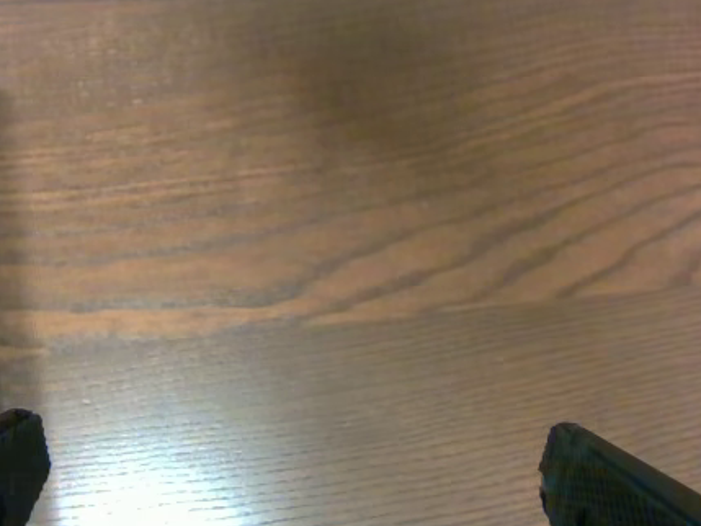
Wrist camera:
Depth to the spot at 575,17, please. Give it in centimetres. Number only.
Answer:
32.5
What's the camera's distance to the spot at 631,244? Give it in centimetres. Number only.
Answer:
32.1
Give the depth of the spot at 125,12 relative to the camera. Give it in centimetres. Number only.
Answer:
28.8
